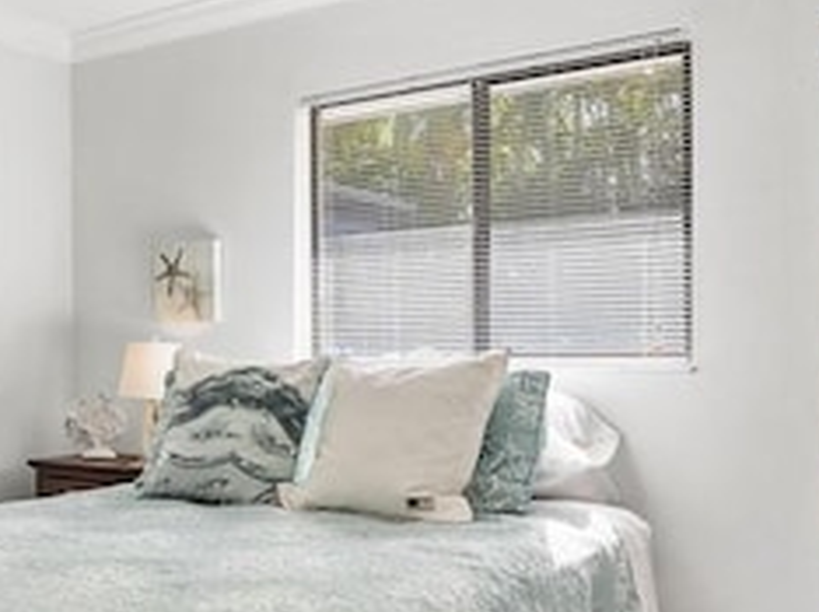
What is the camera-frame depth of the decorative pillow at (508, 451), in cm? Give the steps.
Opposite edges: (531, 369), (494, 514)
Real span across the view ~ 38.9 cm
Span in pixels = sqrt((531 - 494)**2 + (514 - 369)**2) = 150 px
Focal length ~ 1070 px
Depth = focal length * real span / span in pixels = 1070 * 38.9 / 150 = 277.5 cm
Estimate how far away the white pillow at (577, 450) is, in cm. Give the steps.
Opposite edges: (557, 383), (557, 500)
Real span across the view ~ 33.1 cm
Span in pixels = 500 - 383 = 117 px
Depth = focal length * real span / span in pixels = 1070 * 33.1 / 117 = 302.7 cm
